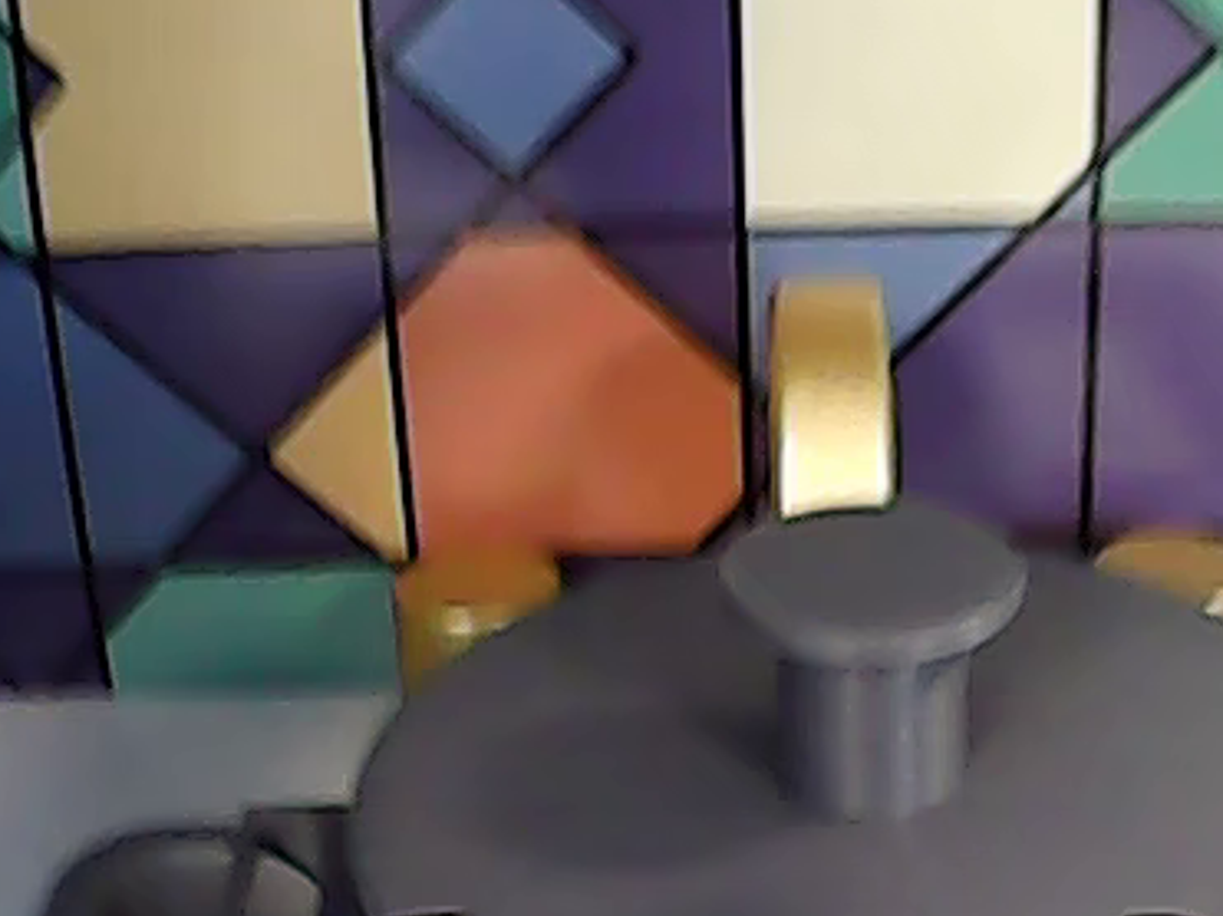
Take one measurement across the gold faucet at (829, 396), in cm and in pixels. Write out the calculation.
Real size ≈ 1.6 cm
Edge pixels: (766, 398), (894, 394)
Size in pixels = √((894 - 766)² + (398 - 394)²) = 128 px
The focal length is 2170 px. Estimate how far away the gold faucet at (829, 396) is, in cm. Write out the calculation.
Depth = focal length × real size / size in pixels = 2170 × 1.6 / 128 = 27.1 cm
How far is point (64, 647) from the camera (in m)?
0.364
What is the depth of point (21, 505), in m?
0.351
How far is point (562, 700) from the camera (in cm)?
21.1
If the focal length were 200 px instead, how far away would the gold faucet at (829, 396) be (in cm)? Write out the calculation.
Depth = focal length × real size / size in pixels = 200 × 1.6 / 128 = 2.5 cm
